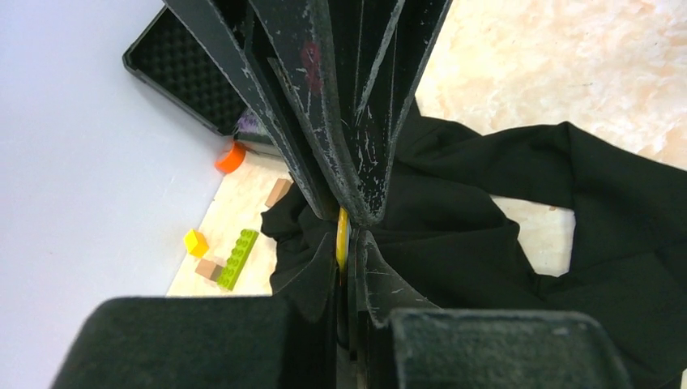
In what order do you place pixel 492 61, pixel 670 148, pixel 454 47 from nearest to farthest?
pixel 670 148 < pixel 492 61 < pixel 454 47

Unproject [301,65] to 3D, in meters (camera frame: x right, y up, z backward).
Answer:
(-0.010, 0.027, -0.072)

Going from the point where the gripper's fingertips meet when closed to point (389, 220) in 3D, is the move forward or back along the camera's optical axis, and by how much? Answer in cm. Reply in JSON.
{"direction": "forward", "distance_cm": 21.5}

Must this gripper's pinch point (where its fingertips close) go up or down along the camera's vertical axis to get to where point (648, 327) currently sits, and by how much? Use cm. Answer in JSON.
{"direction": "down", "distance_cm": 7.1}

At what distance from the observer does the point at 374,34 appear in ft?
0.289

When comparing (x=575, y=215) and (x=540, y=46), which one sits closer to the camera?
(x=575, y=215)

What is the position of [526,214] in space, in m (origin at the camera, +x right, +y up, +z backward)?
(0.170, -0.019, -0.333)

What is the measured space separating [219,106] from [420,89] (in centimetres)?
37.4

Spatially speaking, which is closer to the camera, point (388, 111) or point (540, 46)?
point (388, 111)

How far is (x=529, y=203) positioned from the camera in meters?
0.337

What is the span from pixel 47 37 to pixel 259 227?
0.413 m

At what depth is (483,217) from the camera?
320 millimetres

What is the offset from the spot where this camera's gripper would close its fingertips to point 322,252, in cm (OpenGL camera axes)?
(-0.9, 0.0, 3.0)

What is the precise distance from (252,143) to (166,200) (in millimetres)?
190

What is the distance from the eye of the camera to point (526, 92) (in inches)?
15.84

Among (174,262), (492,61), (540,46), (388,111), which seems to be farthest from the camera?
(174,262)

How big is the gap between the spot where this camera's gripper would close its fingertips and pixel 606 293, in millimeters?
224

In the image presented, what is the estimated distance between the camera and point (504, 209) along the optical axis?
348 mm

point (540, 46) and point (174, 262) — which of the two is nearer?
point (540, 46)

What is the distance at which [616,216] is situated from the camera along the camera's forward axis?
27.9 cm

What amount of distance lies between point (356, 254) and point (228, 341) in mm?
86

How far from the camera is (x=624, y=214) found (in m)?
0.275

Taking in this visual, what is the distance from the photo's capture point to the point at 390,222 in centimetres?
36.1

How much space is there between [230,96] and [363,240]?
61.1 centimetres

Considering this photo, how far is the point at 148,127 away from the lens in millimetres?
611

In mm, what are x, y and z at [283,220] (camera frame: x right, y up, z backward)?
(-88, -35, -467)

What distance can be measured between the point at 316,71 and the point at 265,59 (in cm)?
1.5
